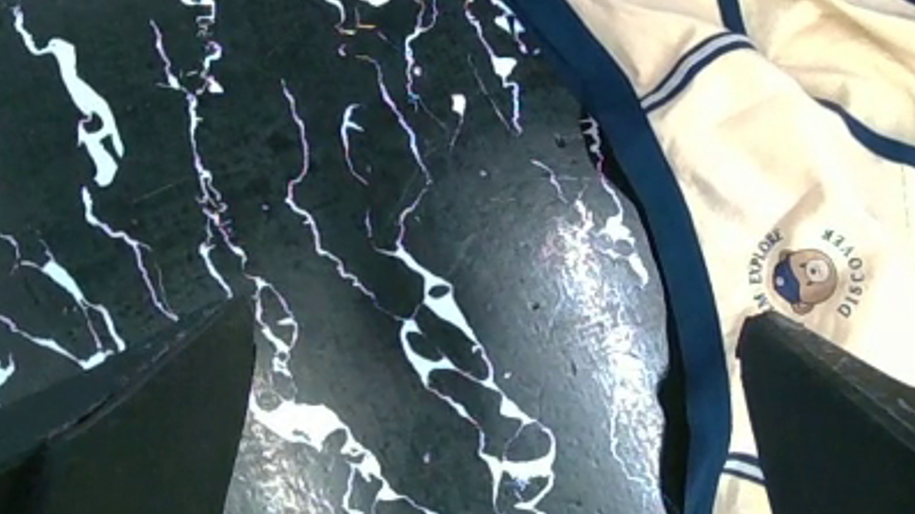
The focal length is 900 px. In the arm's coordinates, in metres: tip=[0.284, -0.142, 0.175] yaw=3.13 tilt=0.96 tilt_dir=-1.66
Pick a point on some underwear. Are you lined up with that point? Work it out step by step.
Underwear: at (856, 157)
Spot straight below the gripper: (450, 307)
Offset right in the image ~ 0.136 m
Offset up in the image ~ 0.054 m
Image right, in the arm's axes = (cos(yaw), sin(yaw)) = (cos(3.13), sin(3.13)) = (-1.000, 0.012)
Image up, in the arm's axes = (-sin(yaw), cos(yaw)) = (-0.012, -1.000)
Move = offset right * image right + offset up * image up = 0.136 * (-1.000, 0.012) + 0.054 * (-0.012, -1.000) = (-0.137, -0.052) m
Goal = tip + move = (0.284, -0.142) + (-0.137, -0.052) = (0.147, -0.194) m
Length of the move = sqrt((-0.137)**2 + (-0.052)**2) = 0.147 m
Lined up (within 0.02 m)? 0.147 >= 0.02, so no
